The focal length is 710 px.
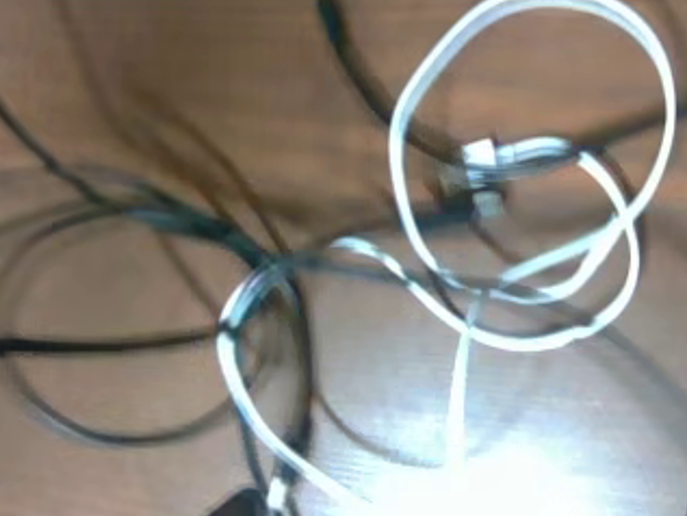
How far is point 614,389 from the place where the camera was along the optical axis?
0.28 m

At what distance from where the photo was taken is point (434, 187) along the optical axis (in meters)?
0.31

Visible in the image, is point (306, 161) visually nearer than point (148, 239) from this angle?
Yes

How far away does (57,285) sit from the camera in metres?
0.39

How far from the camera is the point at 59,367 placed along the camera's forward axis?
393 mm

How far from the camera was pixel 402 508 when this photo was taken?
316 mm

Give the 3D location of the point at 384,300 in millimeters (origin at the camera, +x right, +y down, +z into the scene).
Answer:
(20, 19, 318)

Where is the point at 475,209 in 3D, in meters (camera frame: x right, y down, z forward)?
(0.058, -0.021, 0.300)

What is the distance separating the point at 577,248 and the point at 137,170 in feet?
0.72

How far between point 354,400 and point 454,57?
0.16m

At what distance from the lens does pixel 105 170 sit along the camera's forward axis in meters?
0.38

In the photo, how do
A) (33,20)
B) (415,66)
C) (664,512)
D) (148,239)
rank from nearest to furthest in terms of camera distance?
(664,512)
(415,66)
(148,239)
(33,20)

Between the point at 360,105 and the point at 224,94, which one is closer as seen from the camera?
the point at 360,105

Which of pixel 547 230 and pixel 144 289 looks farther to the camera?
pixel 144 289

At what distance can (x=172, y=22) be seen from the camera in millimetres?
360

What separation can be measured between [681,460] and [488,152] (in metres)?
0.15

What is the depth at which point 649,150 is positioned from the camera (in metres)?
0.27

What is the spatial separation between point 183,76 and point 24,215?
0.384 ft

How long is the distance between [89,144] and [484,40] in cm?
20.6

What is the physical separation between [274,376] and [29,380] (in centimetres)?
14.6

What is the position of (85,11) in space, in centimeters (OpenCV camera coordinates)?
(-12.5, -12.2, 38.1)

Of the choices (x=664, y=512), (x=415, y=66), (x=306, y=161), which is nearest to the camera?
(x=664, y=512)

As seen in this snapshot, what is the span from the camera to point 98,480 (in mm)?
385
